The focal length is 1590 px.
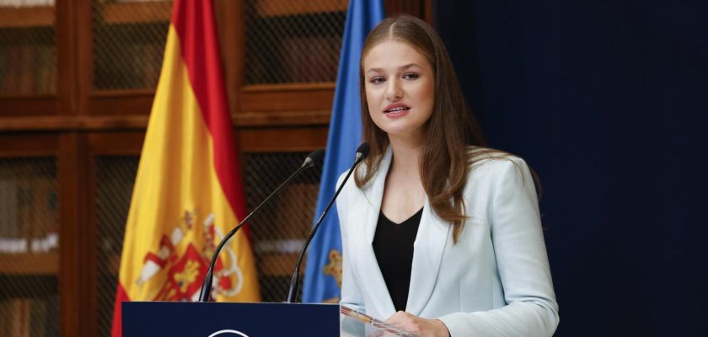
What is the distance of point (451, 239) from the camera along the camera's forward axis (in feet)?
11.6

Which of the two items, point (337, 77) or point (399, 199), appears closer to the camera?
point (399, 199)

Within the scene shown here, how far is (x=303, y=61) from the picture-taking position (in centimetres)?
615

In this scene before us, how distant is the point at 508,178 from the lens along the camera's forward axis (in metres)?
3.53

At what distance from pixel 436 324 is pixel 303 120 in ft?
10.0

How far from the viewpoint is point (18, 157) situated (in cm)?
657

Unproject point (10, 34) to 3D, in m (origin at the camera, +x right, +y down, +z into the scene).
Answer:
(-1.43, -0.56, 6.62)

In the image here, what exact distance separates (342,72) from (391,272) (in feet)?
6.18

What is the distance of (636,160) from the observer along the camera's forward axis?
4746 millimetres

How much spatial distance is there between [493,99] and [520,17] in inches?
11.1

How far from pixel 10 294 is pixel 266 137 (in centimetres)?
132

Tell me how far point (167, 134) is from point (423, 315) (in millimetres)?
2349

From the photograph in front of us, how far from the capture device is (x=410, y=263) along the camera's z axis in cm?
365

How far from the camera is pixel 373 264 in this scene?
12.0ft

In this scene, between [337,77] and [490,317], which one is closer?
[490,317]

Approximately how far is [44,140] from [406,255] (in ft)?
10.4

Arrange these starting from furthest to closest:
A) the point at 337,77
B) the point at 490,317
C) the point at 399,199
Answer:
the point at 337,77, the point at 399,199, the point at 490,317

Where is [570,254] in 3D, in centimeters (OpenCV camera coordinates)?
(67, 27, 492)

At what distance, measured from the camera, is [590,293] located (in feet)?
16.0

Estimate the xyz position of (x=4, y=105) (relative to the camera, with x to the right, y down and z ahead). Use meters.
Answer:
(-1.44, -0.26, 6.59)

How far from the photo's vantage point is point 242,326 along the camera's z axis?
254 cm

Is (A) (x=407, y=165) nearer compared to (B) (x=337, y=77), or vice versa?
(A) (x=407, y=165)

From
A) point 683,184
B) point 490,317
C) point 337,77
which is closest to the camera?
point 490,317
